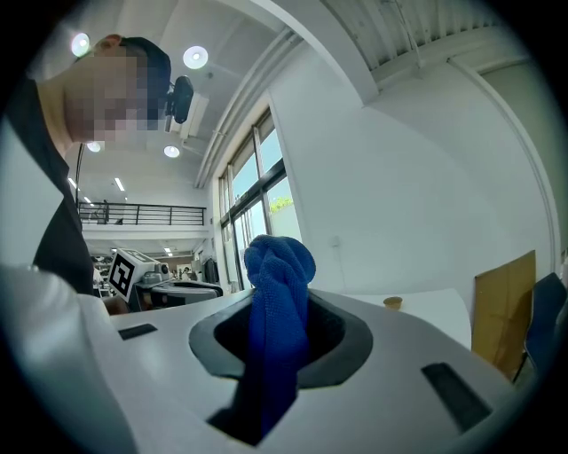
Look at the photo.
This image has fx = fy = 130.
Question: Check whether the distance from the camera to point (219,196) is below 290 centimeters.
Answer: No.

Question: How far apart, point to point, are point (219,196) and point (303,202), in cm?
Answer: 395.5 centimeters.

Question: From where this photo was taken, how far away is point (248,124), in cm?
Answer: 291.7 centimeters.

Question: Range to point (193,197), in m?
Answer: 4.678 meters.

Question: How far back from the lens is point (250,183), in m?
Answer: 3.101 meters.

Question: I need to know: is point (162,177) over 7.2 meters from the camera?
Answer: No.

